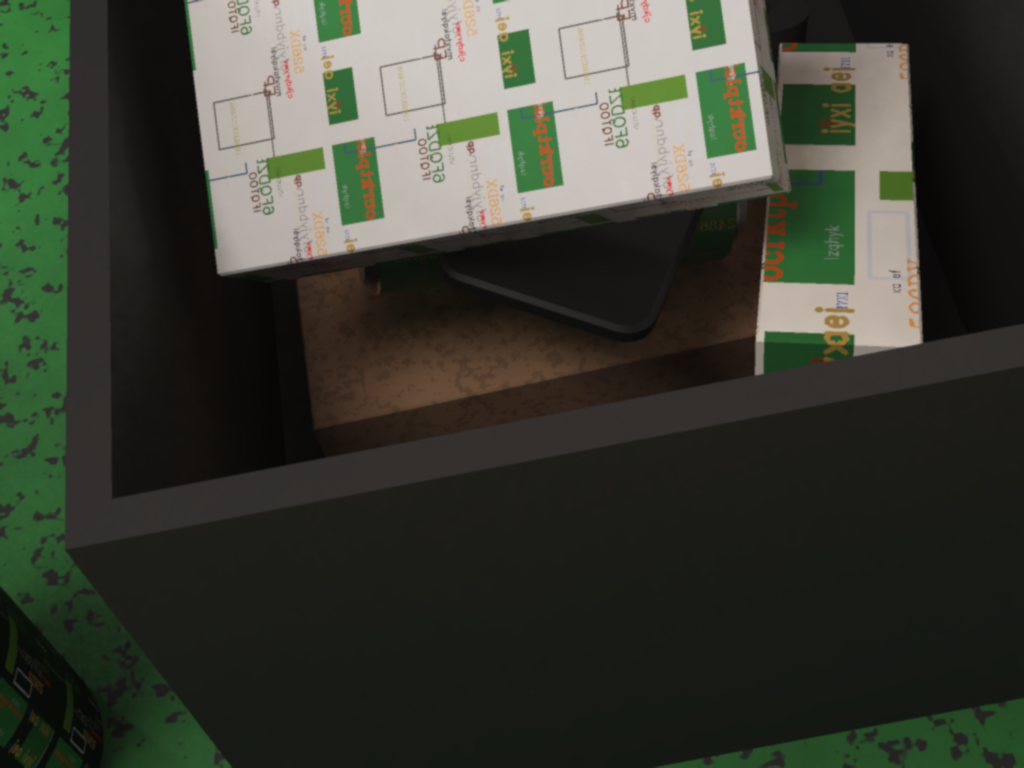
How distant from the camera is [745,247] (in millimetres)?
592

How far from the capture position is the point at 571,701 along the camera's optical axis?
502 mm

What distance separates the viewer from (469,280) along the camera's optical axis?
505 mm

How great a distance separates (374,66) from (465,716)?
0.201 m

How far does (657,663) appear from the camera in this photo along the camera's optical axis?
1.600 feet

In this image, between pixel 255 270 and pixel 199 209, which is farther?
pixel 199 209

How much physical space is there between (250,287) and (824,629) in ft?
0.909

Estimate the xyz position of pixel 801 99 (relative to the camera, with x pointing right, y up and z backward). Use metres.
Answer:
(0.101, 0.099, -0.561)

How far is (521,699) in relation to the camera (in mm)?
495

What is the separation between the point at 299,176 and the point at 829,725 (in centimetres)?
25.9

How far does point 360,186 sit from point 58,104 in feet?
1.153

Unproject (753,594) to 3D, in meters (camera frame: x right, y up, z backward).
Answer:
(0.069, -0.060, -0.457)

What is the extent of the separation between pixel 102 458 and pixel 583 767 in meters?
0.231

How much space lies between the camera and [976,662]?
525mm

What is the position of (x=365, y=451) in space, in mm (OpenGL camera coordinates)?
(-35, -16, -386)

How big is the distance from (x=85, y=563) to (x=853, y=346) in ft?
0.712

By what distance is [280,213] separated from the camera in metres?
0.489

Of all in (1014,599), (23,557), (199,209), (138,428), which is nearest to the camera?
(138,428)

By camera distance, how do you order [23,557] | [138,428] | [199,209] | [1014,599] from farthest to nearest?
[23,557], [199,209], [1014,599], [138,428]

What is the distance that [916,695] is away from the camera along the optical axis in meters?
0.542

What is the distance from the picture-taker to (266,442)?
61.0 cm
